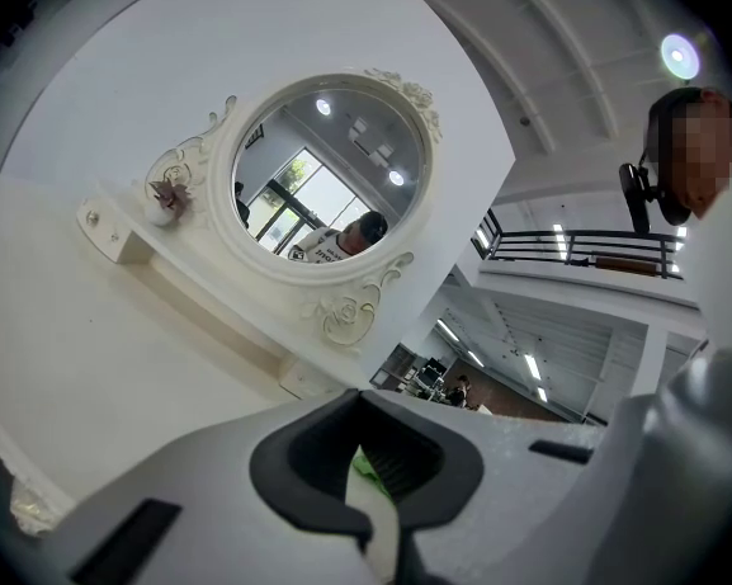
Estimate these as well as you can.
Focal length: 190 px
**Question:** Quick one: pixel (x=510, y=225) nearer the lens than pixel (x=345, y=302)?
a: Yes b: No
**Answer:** b

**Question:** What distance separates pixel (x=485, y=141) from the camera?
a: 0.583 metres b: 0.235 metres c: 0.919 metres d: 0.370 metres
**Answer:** a

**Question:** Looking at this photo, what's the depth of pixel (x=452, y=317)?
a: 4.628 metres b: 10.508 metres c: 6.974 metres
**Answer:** a

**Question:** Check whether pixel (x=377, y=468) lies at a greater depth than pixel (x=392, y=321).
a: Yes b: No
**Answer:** b

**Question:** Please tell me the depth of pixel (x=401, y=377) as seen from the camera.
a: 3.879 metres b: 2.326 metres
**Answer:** a

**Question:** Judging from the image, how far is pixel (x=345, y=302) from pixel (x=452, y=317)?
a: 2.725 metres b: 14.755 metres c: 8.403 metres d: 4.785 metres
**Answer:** d

